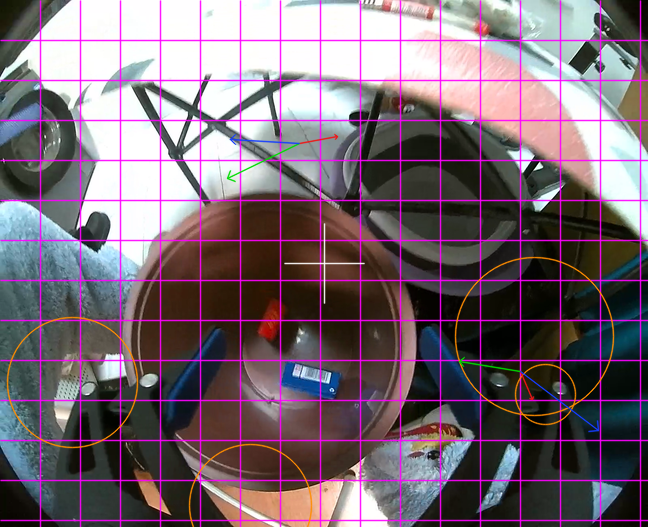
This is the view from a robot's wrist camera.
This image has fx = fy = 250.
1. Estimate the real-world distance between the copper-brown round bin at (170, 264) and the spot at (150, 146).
102.7 centimeters.
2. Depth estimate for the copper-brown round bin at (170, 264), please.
21.8 centimeters.
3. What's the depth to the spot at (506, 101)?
5.3 centimeters.
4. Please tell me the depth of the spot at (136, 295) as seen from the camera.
18.8 centimeters.
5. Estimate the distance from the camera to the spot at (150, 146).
83.8 centimeters.
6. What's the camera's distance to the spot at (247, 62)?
7.5 centimeters.
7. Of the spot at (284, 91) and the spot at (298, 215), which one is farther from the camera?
The spot at (284, 91).
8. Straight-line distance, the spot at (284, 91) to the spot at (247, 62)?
105.0 centimeters.
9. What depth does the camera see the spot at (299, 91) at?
88.7 centimeters.
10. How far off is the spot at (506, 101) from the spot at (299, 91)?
108.2 centimeters.
